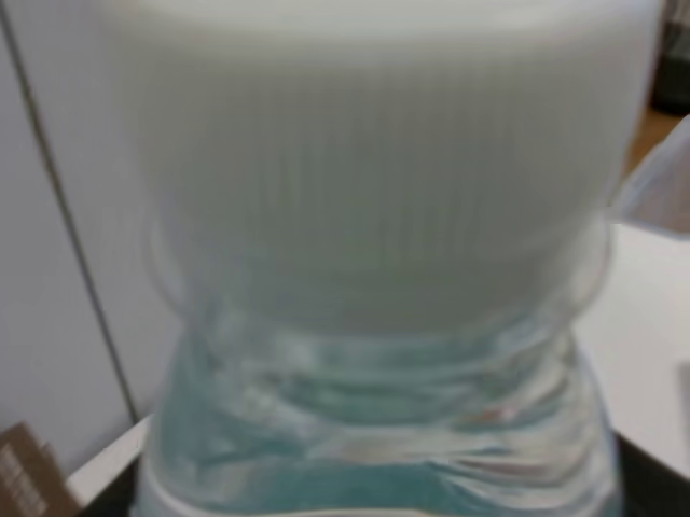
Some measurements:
Q1. Which one is deeper in the image, the point at (54, 45) or the point at (90, 255)? Tell me briefly.
A1. The point at (90, 255), by depth.

Q2. What is the distance between the camera and the point at (637, 245)? Tell me briefly.
A2. It's roughly 63 cm from the lens.

Q3. Estimate how far from the lens the point at (76, 248) is. Tell me briefly.
A3. The depth is 38 cm.

Q4. ok so the point at (116, 221) and the point at (49, 98), which one is further away from the camera in this shot
Tell me briefly.
A4. That would be the point at (116, 221).

Q5. Estimate how far from the lens the point at (27, 245) is. Tell me briefly.
A5. I'd estimate 35 cm.

